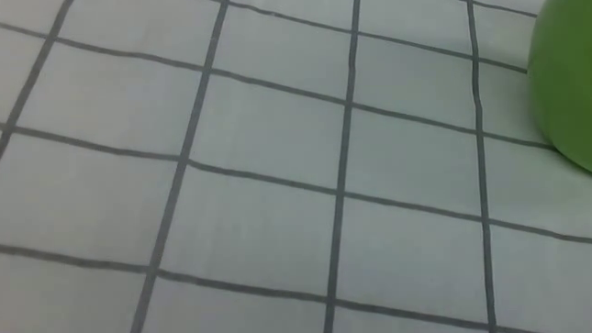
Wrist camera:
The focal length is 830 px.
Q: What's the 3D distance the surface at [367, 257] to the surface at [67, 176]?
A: 3.4 inches
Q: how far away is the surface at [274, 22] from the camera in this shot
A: 12.0 inches
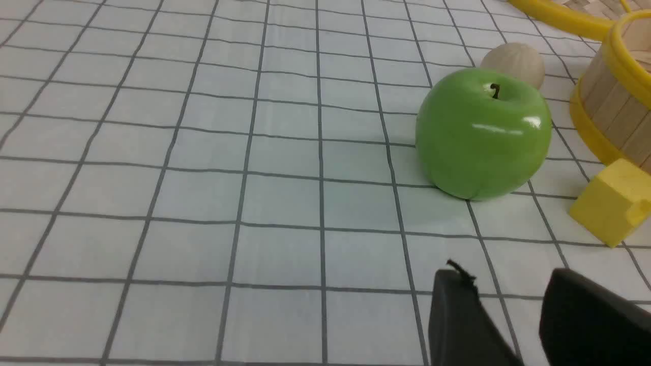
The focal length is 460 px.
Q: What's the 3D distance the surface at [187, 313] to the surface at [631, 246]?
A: 10.4 inches
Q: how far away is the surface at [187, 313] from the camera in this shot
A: 8.5 inches
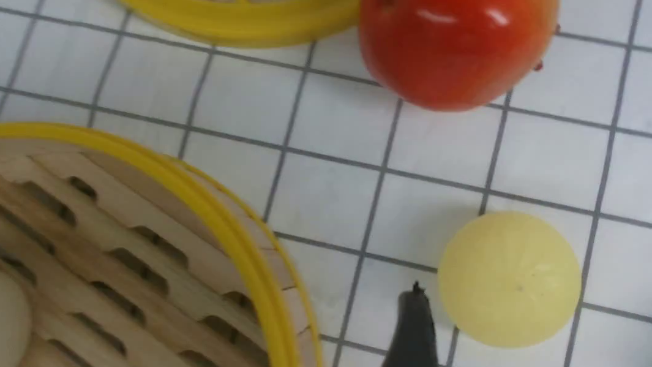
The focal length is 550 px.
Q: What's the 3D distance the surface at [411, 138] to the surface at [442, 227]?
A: 1.7 inches
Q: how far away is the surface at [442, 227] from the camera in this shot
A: 10.0 inches
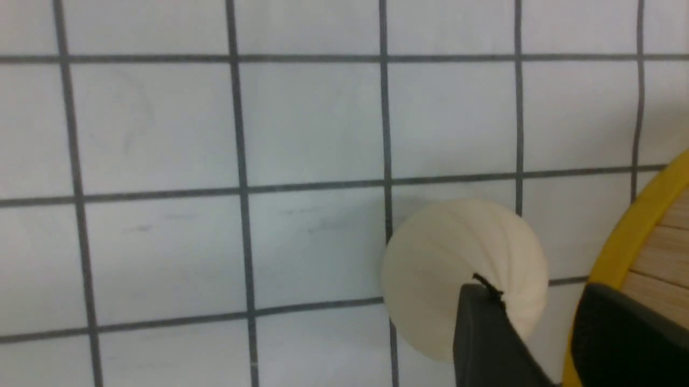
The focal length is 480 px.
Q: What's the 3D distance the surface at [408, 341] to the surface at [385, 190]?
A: 2.0 inches
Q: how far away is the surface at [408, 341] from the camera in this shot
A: 6.1 inches
